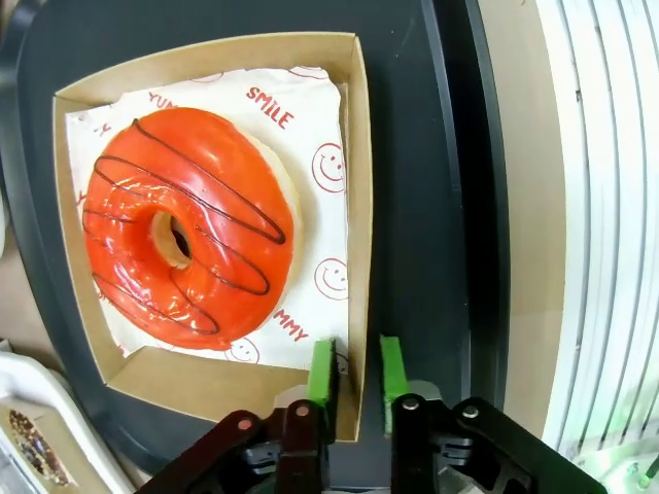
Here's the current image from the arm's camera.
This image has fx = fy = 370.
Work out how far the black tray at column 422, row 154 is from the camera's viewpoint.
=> Maybe 13.2 cm.
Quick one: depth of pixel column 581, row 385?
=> That's 29.2 cm.
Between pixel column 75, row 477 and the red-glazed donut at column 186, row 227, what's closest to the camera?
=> That would be the red-glazed donut at column 186, row 227.
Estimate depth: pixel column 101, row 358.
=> I'd estimate 15.4 cm.
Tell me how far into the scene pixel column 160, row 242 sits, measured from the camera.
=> 13.1 cm.
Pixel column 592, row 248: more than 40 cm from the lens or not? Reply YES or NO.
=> NO
